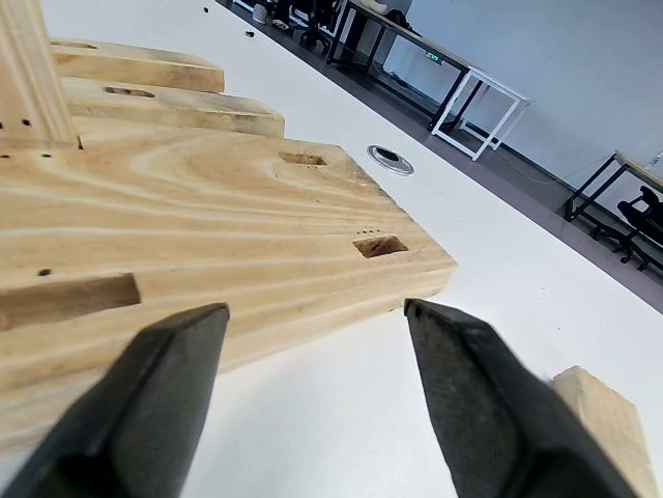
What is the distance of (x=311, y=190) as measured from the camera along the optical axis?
7.95 inches

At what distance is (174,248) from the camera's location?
12.9cm

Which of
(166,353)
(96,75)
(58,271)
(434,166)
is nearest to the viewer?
(166,353)

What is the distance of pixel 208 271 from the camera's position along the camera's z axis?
0.421 feet

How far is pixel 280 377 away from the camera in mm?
138

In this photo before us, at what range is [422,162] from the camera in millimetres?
395

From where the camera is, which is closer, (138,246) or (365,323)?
(138,246)

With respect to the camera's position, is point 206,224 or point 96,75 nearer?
point 206,224

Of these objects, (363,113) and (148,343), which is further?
(363,113)

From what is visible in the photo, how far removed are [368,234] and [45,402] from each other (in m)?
0.158

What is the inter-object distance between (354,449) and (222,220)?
11.7 cm

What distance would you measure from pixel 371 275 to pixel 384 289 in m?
0.011

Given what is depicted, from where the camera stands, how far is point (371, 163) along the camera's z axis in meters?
0.343

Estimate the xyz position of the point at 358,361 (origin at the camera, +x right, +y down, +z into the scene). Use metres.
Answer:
(0.015, 0.045, 0.156)

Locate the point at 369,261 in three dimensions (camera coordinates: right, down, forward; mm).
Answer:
(22, -5, 173)

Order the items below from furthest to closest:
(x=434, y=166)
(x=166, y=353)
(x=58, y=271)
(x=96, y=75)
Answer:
(x=434, y=166) → (x=96, y=75) → (x=58, y=271) → (x=166, y=353)

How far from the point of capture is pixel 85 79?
0.649 feet

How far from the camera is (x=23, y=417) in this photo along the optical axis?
89 millimetres

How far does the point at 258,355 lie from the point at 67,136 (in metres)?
0.130

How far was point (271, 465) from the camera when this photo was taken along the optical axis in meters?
0.114

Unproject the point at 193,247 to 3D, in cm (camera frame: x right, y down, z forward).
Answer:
(-5.7, -1.0, 13.3)

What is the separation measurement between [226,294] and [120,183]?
0.074m

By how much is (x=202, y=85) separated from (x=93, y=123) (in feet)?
0.412
